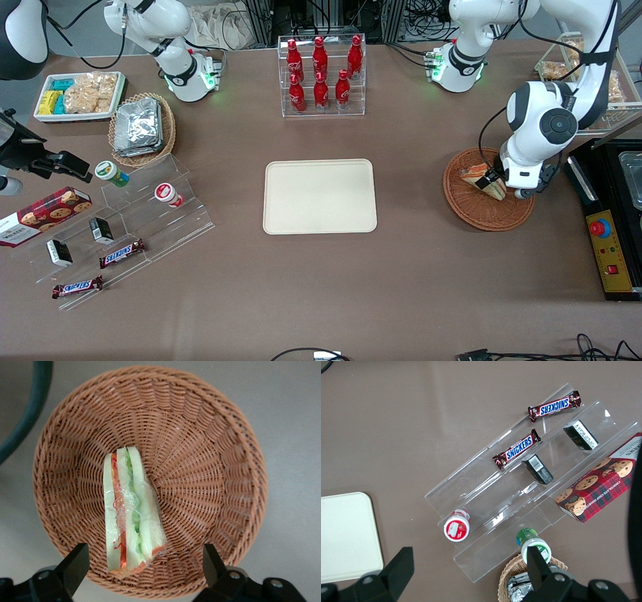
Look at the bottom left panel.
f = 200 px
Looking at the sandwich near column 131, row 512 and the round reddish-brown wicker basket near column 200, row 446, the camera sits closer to the sandwich.
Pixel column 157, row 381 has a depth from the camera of twenty-two centimetres.
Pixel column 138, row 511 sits twenty centimetres from the camera.
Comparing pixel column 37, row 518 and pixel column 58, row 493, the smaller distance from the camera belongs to pixel column 58, row 493.
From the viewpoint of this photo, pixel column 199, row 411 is twenty-three centimetres away.
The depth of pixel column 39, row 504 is twenty-six centimetres.
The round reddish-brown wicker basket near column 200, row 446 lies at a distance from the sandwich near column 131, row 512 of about thirteen centimetres.
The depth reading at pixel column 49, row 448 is twenty-five centimetres.
